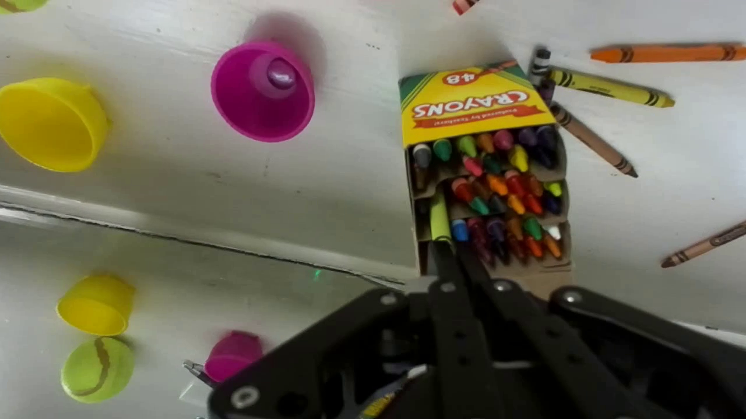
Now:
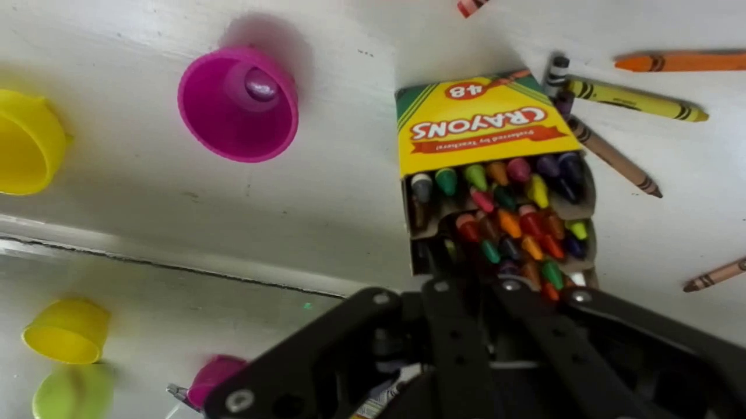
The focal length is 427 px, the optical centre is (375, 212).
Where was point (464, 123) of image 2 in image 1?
[458, 104]
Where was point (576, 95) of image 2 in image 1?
[557, 83]
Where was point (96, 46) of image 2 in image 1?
[137, 40]
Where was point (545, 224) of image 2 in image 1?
[526, 184]
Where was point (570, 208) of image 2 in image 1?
[547, 172]
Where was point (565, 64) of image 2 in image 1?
[547, 55]
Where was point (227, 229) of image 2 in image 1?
[245, 208]
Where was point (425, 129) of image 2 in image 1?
[425, 109]
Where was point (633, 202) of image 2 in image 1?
[611, 182]
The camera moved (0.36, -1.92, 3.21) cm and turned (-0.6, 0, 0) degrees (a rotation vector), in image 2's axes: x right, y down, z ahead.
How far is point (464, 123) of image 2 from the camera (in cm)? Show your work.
In image 1: (458, 104)
Lens distortion: small
Corrected for the turn = (458, 104) rotated by (0.6, 0, 0) degrees = (458, 99)
Parallax in y = 99 - 123 = -24 px
Pixels from centre = 99 - 212 = -113 px
Depth = (focal length * move down - pixels from centre * move ahead) / parallax = (427 * (-1.92) - (-113) * 3.21) / (-24) = (-819.84 - (-362.73)) / (-24) = -457.11 / (-24) = 19.0 cm
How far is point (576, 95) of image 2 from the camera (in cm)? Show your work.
In image 1: (557, 83)
Lens distortion: small
Corrected for the turn = (557, 83) rotated by (0.6, 0, 0) degrees = (558, 78)
Parallax in x = 558 - 576 = -18 px
Pixels from centre = 558 - 375 = 183 px
Depth = (focal length * move right - pixels from centre * move ahead) / parallax = (427 * 0.36 - 183 * 3.21) / (-18) = (153.72 - 587.43) / (-18) = -433.71 / (-18) = 24.1 cm
